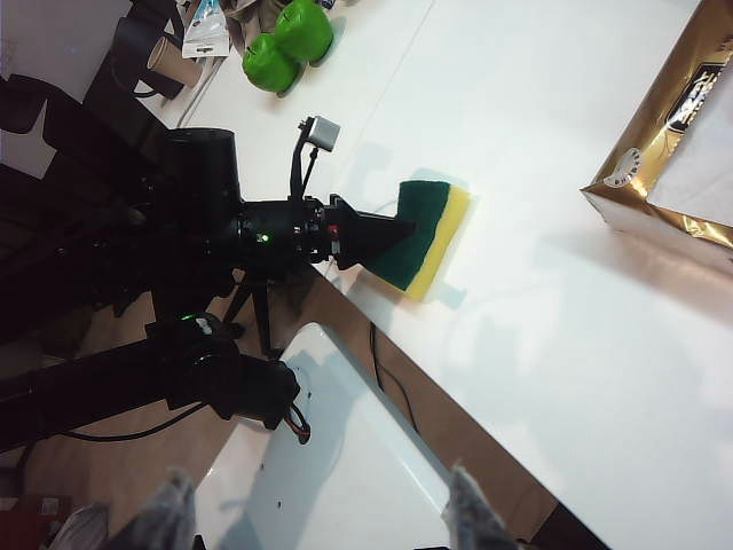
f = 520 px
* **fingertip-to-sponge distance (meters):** 0.386
